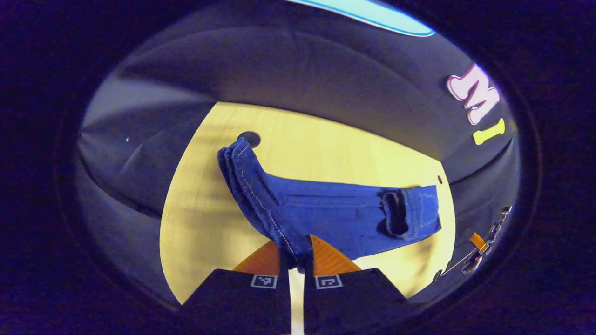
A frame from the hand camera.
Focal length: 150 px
Query: What's the distance to the point at x=235, y=205 from the camera position in cm? A rough figure will do.
Result: 23 cm
Query: Find the depth of the jeans at x=326, y=212. Report lengths in cm. A rough figure will do.
Result: 24 cm
Query: I'd like to know which is nearer the camera: the point at x=401, y=214 or the point at x=282, y=64.
Result: the point at x=282, y=64
Query: depth from camera for the point at x=362, y=233
Report lengths in cm. A rough figure will do.
Result: 23 cm
Query: What distance separates the jeans at x=326, y=212 from the point at x=320, y=85 in cm? A rough figure will do.
Result: 27 cm
